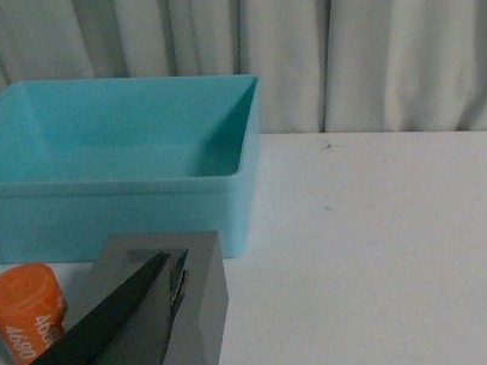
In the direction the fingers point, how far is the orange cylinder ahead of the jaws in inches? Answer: 6.0 inches
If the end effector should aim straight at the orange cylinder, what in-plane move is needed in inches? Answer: 8.1 inches to the left, then 7.4 inches down
